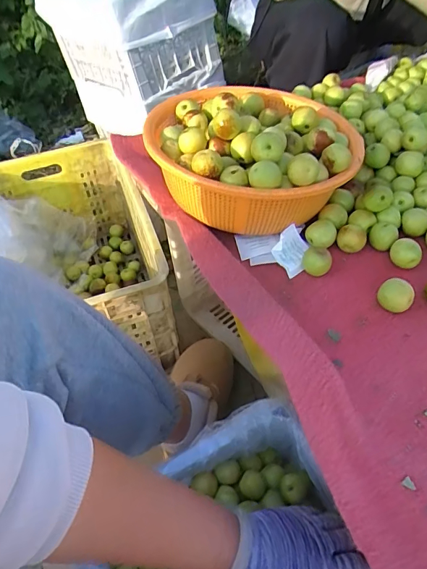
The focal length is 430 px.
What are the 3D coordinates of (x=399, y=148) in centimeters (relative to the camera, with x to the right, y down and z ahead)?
(25.8, -18.9, 59.5)

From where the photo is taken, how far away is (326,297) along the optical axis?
1.569ft

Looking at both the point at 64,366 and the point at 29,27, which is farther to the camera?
the point at 29,27

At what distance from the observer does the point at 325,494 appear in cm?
50.6

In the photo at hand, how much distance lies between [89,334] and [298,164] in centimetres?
28.6

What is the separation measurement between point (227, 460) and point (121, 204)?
758 millimetres

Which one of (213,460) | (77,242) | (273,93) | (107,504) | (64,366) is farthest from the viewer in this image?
(77,242)

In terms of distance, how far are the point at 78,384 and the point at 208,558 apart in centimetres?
20.3

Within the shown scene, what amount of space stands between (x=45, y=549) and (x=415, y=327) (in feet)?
1.247

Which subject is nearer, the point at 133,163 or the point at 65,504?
the point at 65,504

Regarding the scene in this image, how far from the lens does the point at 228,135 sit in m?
0.498

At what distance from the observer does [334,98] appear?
714mm

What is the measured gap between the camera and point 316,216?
54.7 centimetres

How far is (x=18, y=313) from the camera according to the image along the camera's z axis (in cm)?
39.1

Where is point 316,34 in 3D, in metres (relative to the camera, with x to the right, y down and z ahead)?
(0.197, -0.478, 0.820)

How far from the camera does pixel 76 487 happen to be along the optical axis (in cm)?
26.0

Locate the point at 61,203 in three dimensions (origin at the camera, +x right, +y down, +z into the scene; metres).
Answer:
(-0.373, -0.199, 1.049)

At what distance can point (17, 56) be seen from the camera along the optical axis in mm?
1845

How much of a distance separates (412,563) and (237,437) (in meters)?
0.231

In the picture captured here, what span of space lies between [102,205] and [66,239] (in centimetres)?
13.6

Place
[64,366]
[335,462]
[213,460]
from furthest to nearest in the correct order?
[213,460] > [64,366] > [335,462]

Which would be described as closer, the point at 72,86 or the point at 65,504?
the point at 65,504

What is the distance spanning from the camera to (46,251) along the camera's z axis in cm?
94.0
